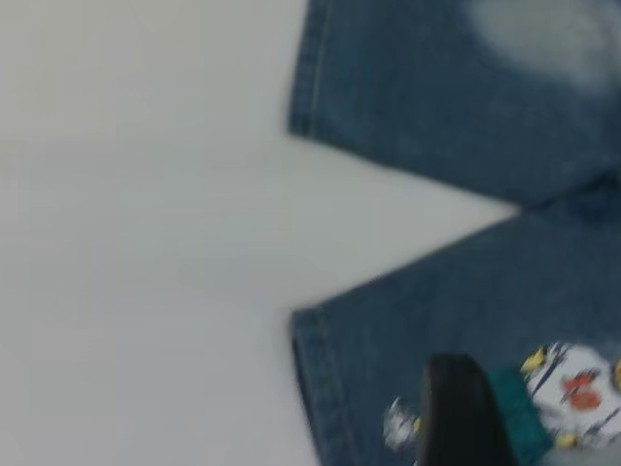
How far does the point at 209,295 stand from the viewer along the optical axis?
1.708ft

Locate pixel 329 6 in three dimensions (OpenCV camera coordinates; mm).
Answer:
(15, -172, 637)

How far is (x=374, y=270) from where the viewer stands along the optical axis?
0.538m

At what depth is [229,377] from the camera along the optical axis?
0.497m

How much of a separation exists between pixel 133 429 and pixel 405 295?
183mm

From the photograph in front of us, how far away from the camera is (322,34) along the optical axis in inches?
24.55

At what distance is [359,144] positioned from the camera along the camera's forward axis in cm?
58.0

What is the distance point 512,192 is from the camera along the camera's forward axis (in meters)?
0.567

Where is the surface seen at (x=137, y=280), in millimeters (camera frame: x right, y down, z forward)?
(-107, 29, 522)

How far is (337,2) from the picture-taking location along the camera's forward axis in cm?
63.9

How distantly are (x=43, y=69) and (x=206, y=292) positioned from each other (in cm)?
20.8

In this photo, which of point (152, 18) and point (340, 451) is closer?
point (340, 451)

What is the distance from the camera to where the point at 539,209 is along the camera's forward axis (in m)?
0.561

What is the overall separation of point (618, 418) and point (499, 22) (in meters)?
0.304

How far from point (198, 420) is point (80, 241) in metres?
0.138

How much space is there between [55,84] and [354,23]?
221 millimetres

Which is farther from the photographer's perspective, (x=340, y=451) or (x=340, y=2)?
(x=340, y=2)

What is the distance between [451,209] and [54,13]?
1.054 feet

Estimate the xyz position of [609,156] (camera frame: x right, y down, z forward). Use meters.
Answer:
(0.204, -0.052, 0.580)

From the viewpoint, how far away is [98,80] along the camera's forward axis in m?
0.590
